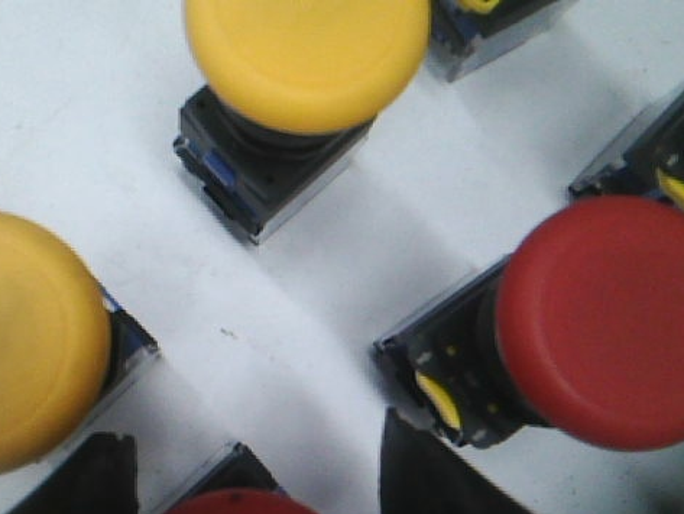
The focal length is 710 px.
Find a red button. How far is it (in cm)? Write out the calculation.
Pixel: (608, 297)
Edge pixels: (607, 197), (607, 446)
Span in the image = 446 − 197 = 249 px
True span ≈ 3.8 cm
Distance = focal length × true span / span in the image = 710 × 3.8 / 249 = 10.8 cm
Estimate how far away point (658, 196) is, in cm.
15.5
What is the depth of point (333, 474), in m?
0.17
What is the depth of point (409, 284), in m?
0.18
